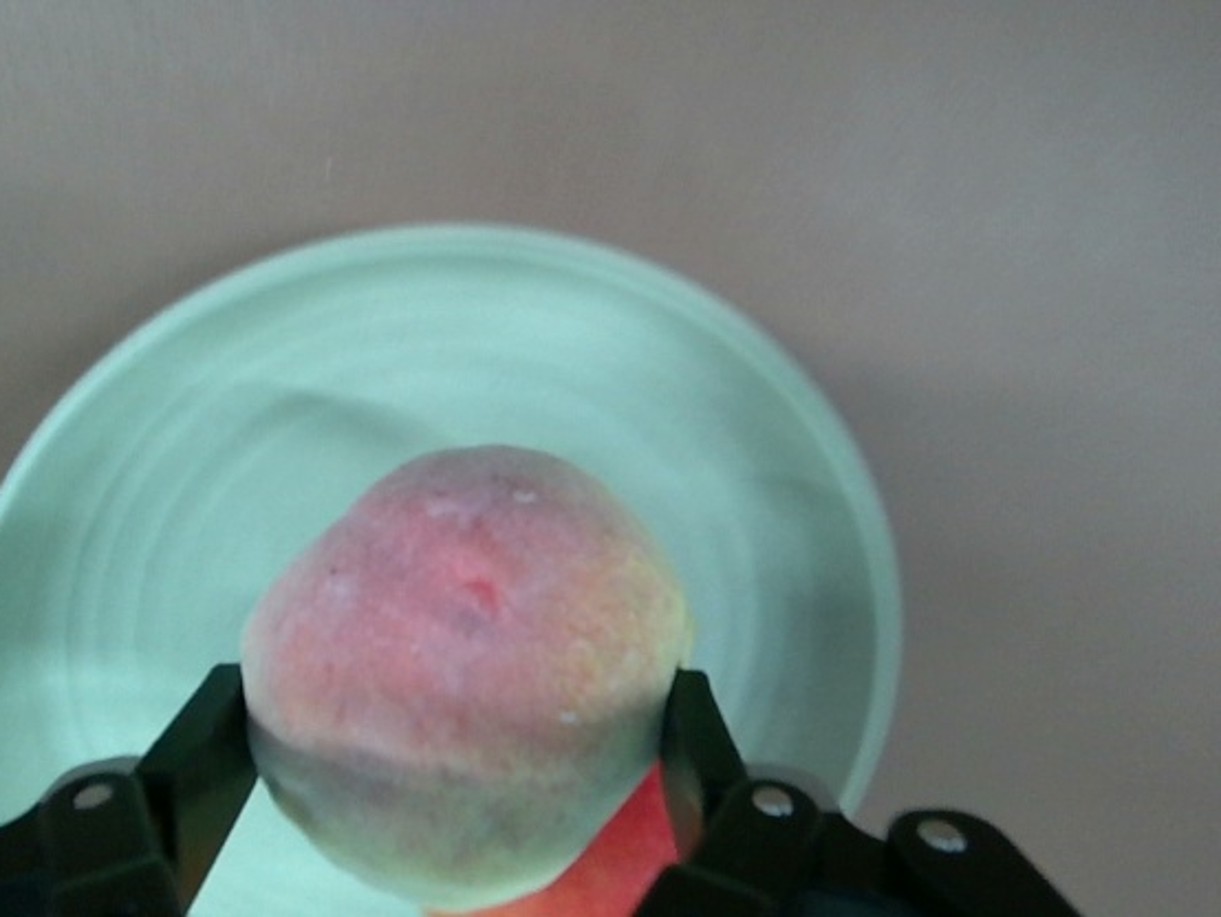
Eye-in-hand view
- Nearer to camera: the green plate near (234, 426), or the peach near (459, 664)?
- the peach
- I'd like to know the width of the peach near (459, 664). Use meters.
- 0.07 m
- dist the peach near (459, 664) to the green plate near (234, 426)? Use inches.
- 4 in
